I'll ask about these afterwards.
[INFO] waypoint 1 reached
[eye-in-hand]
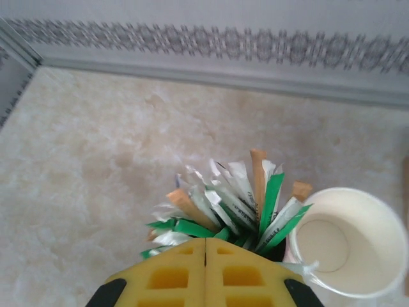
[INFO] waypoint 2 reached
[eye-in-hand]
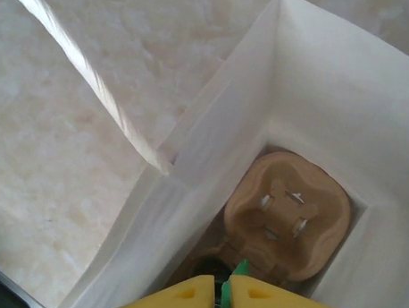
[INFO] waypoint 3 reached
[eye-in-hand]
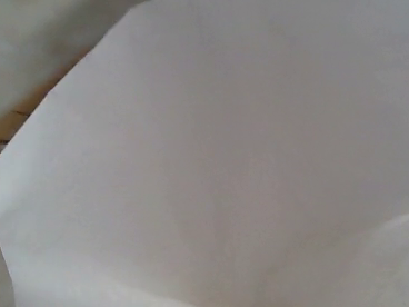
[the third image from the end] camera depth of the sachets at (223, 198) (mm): 218
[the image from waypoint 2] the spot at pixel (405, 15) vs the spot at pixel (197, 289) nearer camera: spot at pixel (197, 289)
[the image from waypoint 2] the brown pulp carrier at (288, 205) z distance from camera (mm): 336
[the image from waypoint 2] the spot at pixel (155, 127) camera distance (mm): 401
